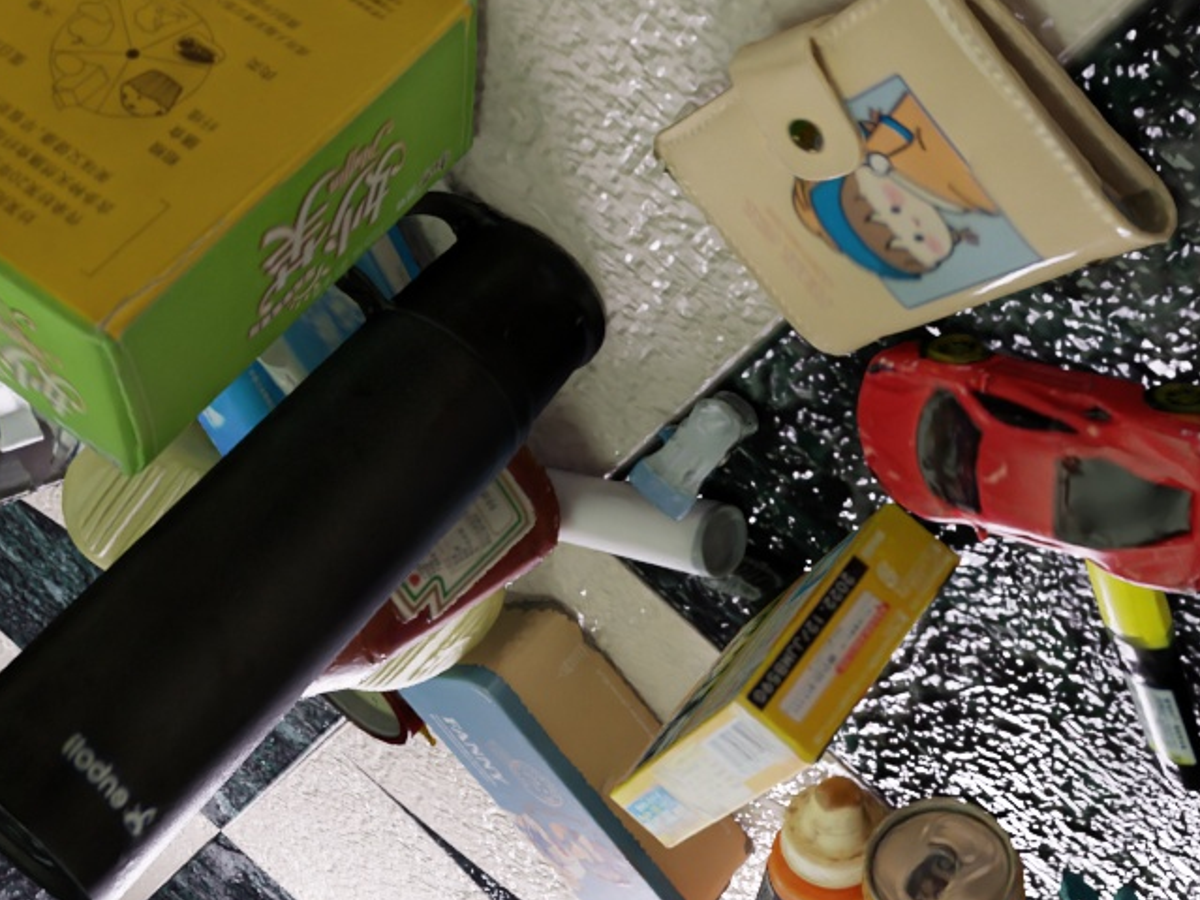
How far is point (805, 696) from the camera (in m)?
0.552
